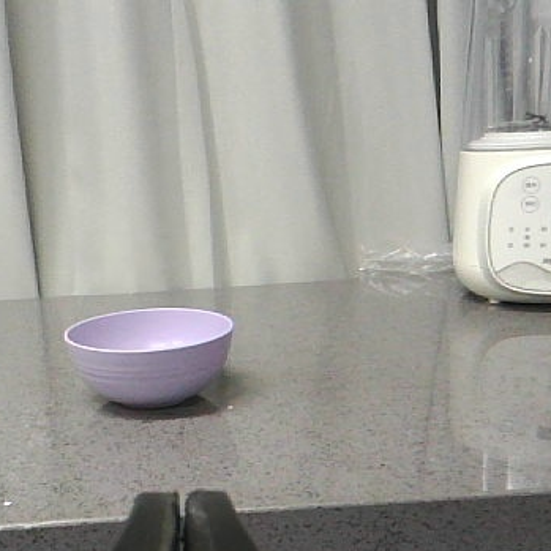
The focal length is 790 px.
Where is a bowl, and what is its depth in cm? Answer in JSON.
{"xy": [150, 356], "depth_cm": 55.5}
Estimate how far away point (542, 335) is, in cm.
74.1
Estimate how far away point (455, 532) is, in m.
0.451
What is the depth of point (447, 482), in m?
0.462
